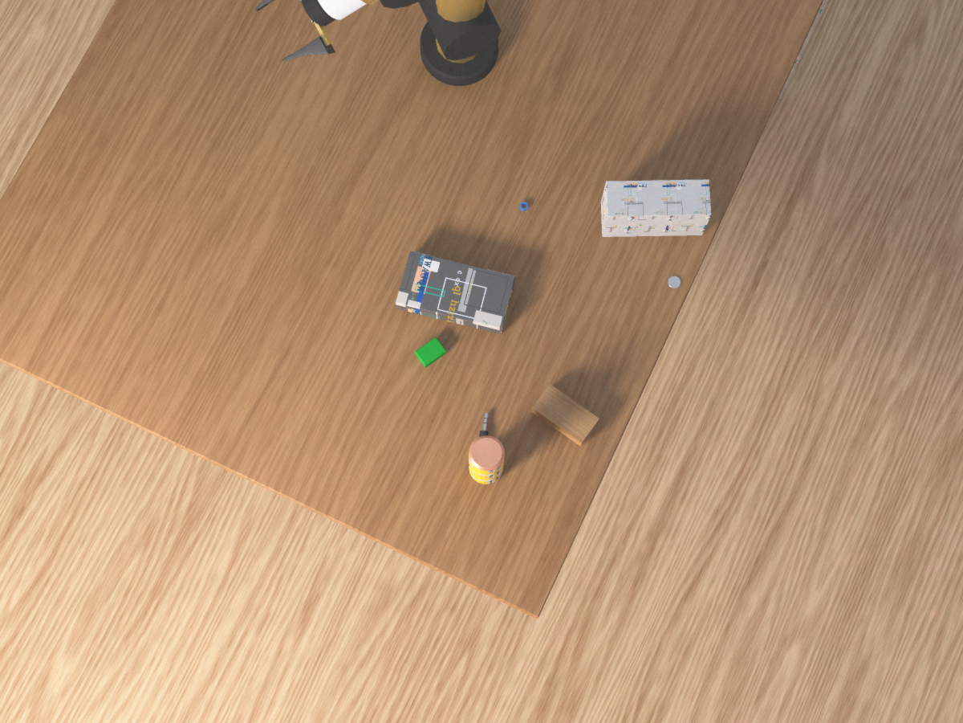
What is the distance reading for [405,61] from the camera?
260.6 centimetres

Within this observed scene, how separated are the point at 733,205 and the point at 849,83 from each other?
1.273 ft

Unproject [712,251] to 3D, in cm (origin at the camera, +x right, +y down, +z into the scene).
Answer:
(49.4, -23.6, 335.4)

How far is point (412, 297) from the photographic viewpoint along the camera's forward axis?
2.471 m

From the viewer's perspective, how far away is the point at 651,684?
123.65 inches

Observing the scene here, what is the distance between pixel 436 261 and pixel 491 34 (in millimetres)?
367

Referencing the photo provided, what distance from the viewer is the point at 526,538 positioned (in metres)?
2.422

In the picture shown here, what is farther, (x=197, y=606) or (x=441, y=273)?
(x=197, y=606)

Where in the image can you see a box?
[655, 207]

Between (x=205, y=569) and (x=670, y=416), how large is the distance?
1009 millimetres

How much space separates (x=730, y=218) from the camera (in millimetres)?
3371

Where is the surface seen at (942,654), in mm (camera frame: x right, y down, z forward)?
(930, 590, 3158)

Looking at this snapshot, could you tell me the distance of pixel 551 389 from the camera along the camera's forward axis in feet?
8.027

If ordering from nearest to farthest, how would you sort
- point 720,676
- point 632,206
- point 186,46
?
1. point 632,206
2. point 186,46
3. point 720,676

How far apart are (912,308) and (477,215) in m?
1.216

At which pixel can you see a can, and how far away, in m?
(486, 459), 2.314 m

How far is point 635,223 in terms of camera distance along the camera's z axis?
2473 mm

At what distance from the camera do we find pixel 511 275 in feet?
8.139

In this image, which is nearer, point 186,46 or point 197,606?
point 186,46
